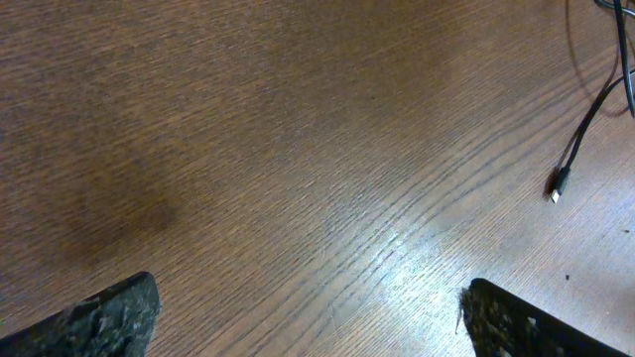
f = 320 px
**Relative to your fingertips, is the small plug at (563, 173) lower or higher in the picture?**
The small plug at (563, 173) is higher in the picture.

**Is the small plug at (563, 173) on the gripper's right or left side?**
Should be right.

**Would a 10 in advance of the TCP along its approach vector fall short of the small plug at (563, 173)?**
Nope.

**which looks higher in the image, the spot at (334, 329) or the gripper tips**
In the image, the gripper tips appear higher than the spot at (334, 329).

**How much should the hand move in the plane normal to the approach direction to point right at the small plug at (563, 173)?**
Shift 7.2 in to the right and 1.1 in down.

